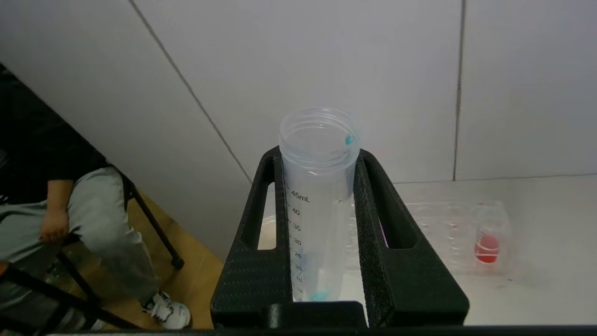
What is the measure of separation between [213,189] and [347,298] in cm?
43.9

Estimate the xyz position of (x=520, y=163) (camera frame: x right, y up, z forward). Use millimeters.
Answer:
(363, 4, 482)

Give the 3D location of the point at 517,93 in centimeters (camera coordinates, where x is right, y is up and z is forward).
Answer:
(29.1, 9.5, 39.0)

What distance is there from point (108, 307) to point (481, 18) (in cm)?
195.8

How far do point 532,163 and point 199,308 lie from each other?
1398 millimetres

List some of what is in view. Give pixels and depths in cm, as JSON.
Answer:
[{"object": "nearly empty test tube", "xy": [318, 196], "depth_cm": 12.1}]

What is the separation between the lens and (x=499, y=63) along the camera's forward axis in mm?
366

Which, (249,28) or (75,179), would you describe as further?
(75,179)

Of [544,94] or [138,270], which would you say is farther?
[138,270]

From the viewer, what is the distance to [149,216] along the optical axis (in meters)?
1.561

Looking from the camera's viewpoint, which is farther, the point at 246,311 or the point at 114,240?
the point at 114,240

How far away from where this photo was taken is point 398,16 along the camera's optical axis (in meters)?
0.348

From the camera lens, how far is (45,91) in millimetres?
614

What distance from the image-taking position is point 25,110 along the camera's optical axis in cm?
110.8

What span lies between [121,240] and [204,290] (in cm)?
50.5

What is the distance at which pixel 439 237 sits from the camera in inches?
18.93

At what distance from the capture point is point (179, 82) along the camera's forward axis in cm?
50.1

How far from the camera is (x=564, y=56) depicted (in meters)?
0.345
